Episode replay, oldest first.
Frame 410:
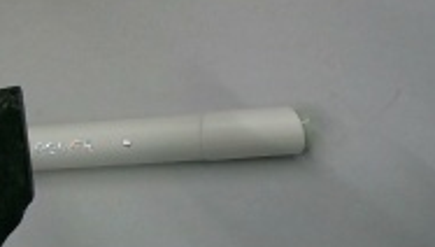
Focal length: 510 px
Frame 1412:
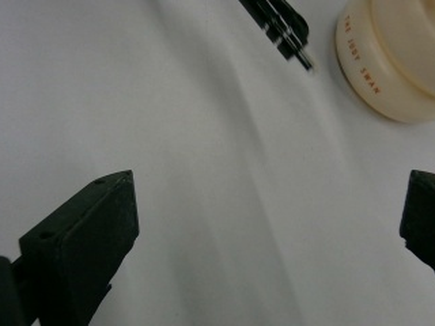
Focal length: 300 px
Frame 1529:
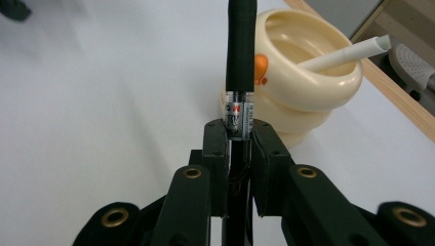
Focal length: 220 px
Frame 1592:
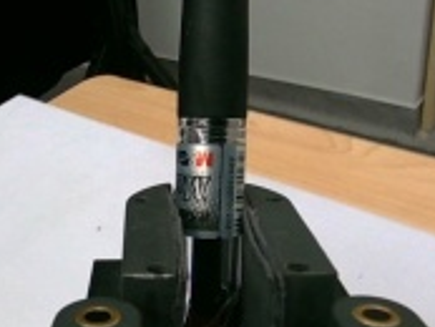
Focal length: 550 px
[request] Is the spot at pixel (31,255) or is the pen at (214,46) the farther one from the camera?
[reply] the spot at pixel (31,255)
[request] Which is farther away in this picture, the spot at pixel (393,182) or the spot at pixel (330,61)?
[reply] the spot at pixel (330,61)
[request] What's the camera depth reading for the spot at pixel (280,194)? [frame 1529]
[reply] 7.9 cm
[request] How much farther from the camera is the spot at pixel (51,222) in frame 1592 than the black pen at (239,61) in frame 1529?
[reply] 26.0 cm
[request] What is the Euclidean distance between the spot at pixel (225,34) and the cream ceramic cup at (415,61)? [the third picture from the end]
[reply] 10.6 cm
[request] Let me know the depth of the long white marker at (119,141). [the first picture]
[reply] 13.9 cm
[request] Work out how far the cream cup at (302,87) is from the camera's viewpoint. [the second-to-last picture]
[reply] 15.0 cm
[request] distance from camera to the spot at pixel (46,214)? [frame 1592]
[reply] 35.9 cm
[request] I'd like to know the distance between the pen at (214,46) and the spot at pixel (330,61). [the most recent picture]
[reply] 150.8 cm
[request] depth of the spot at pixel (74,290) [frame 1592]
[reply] 29.9 cm
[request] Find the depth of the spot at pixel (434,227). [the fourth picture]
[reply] 34.2 cm
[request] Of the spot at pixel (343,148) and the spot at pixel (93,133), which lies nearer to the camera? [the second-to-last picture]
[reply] the spot at pixel (93,133)
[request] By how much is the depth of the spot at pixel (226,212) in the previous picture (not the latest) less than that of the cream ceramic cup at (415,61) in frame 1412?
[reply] 6.2 cm
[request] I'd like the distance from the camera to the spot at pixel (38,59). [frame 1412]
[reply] 14.1 cm
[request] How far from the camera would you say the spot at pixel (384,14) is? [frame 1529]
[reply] 115.5 cm
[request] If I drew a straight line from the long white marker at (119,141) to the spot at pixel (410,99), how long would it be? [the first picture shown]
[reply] 8.0 cm
